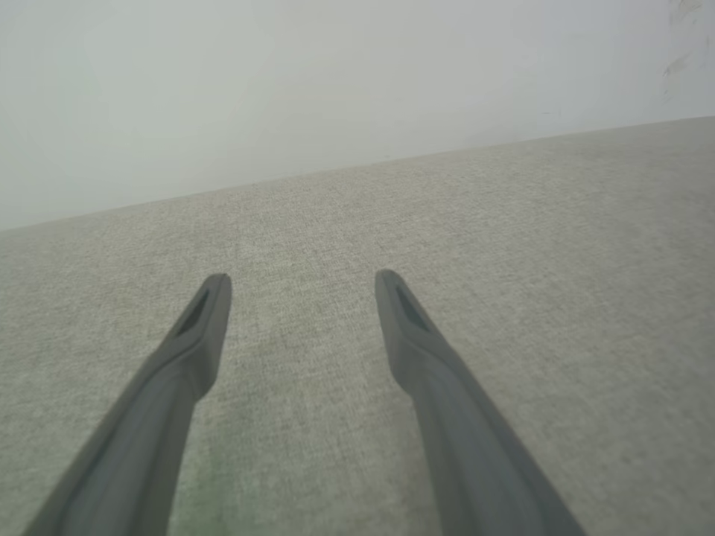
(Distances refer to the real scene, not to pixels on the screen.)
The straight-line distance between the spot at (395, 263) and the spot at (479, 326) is 2.0 inches.
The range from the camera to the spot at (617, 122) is 24.0 inches.
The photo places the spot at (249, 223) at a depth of 8.8 inches.
